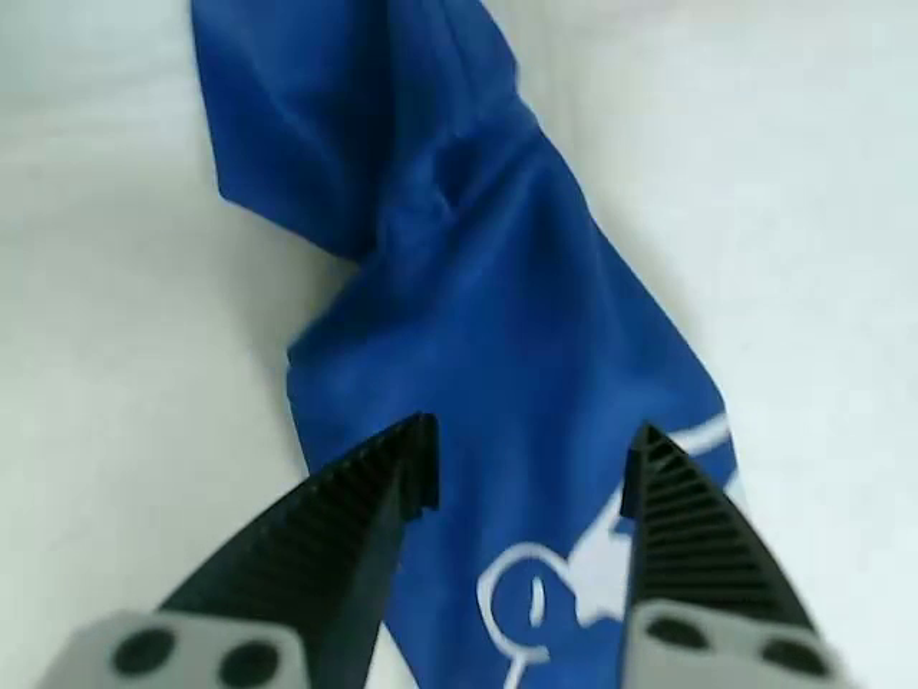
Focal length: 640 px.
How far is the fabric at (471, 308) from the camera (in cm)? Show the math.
Real size ≈ 10.2 cm
Edges: (289, 399), (607, 242)
Apparent size = √((607 - 289)² + (399 - 242)²) = 355 px
Depth = focal length · real size / apparent size = 640 · 10.2 / 355 = 18.4 cm
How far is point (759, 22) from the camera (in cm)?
19.2
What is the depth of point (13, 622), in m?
0.174
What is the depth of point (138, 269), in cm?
17.2
